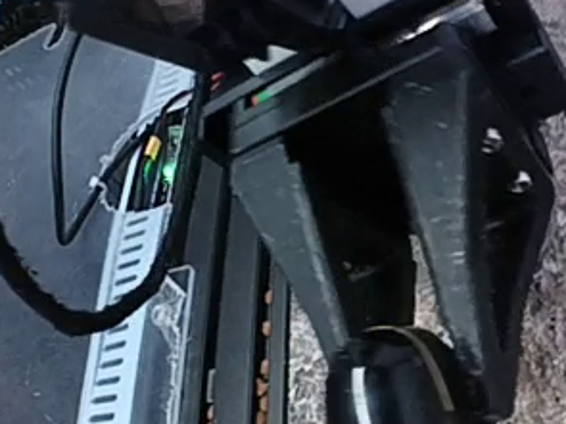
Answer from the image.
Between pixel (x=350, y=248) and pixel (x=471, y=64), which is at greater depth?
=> Pixel (x=350, y=248).
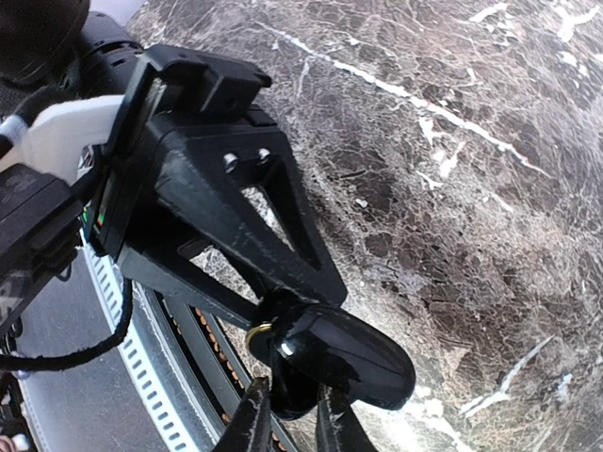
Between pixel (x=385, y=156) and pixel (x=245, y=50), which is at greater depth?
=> Pixel (x=245, y=50).
